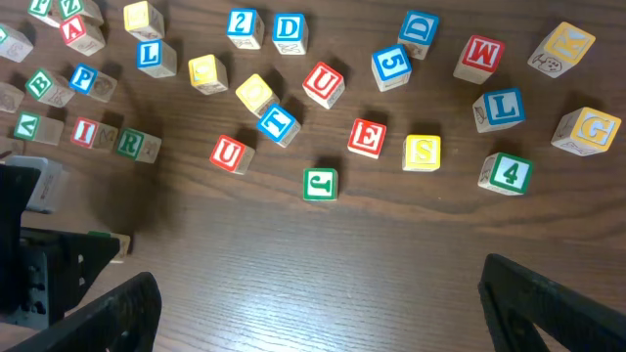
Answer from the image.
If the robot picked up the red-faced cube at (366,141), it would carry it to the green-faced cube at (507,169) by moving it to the right in the frame.
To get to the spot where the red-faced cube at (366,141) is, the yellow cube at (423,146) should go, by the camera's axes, 0.05m left, 0.01m up and 0.01m forward.
